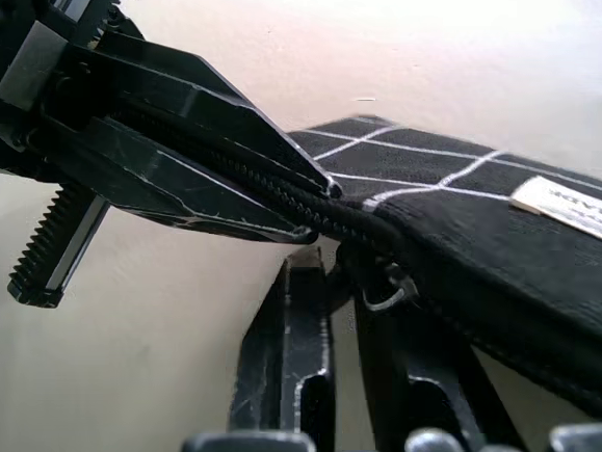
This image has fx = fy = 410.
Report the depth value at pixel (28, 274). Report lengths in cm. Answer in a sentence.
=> The distance between the lens and pixel (28, 274) is 10.5 centimetres.
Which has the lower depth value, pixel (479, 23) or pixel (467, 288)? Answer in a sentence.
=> Measured from the camera, the closer of pixel (479, 23) and pixel (467, 288) is pixel (467, 288).
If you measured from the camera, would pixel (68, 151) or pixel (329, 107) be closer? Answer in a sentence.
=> For pixel (68, 151) versus pixel (329, 107), closer to the camera is pixel (68, 151).
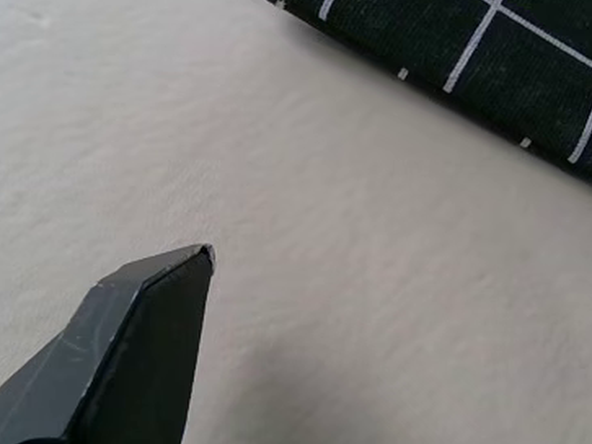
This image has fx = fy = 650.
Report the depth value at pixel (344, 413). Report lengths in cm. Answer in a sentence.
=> The distance between the lens and pixel (344, 413) is 12.0 centimetres.
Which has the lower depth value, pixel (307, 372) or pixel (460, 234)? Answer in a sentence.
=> Measured from the camera, the closer of pixel (307, 372) and pixel (460, 234) is pixel (307, 372).
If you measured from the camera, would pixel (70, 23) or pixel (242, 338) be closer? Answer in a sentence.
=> For pixel (70, 23) versus pixel (242, 338), closer to the camera is pixel (242, 338).
